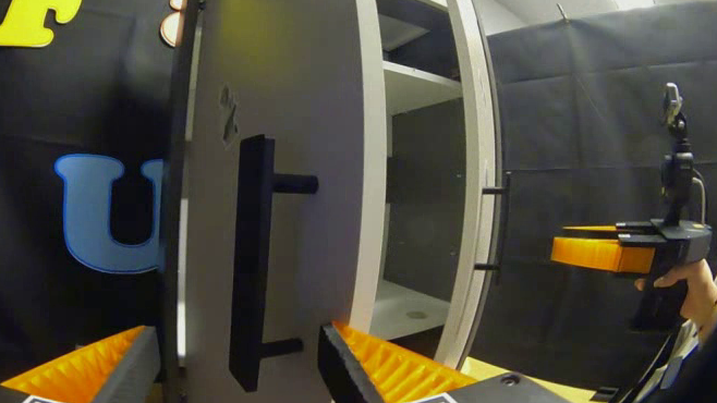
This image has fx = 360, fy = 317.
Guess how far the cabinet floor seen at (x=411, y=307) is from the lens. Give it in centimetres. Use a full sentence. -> Measured from the camera, the cabinet floor seen at (x=411, y=307) is 65.0 cm away.
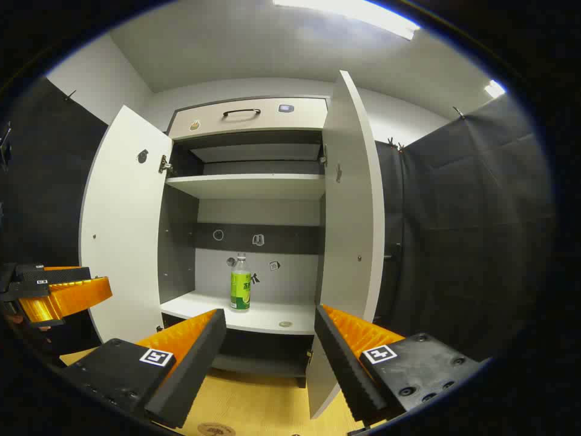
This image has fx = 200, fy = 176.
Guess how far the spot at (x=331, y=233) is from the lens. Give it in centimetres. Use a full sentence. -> Measured from the camera, the spot at (x=331, y=233) is 39.5 cm away.
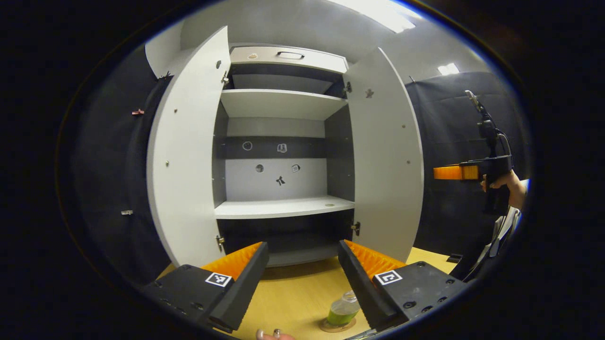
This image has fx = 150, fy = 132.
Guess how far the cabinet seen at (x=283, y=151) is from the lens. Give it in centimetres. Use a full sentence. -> Measured from the camera, the cabinet seen at (x=283, y=151) is 70.9 cm away.
